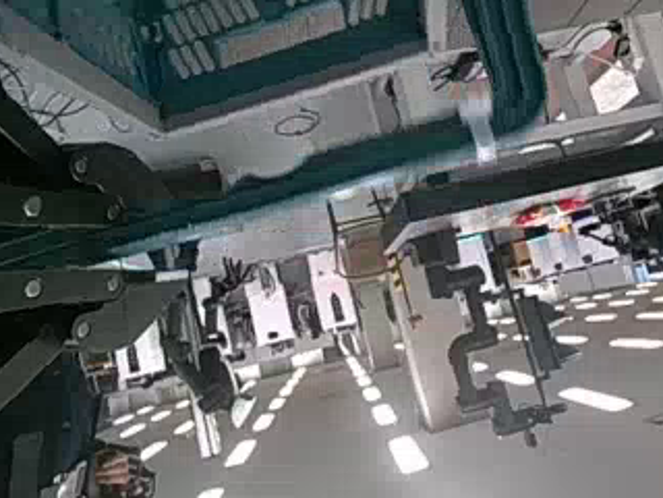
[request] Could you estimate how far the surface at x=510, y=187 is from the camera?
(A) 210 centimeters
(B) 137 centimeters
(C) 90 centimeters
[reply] B
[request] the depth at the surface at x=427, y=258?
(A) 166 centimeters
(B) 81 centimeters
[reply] A
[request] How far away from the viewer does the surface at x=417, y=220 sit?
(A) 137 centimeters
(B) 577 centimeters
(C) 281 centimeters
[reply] A
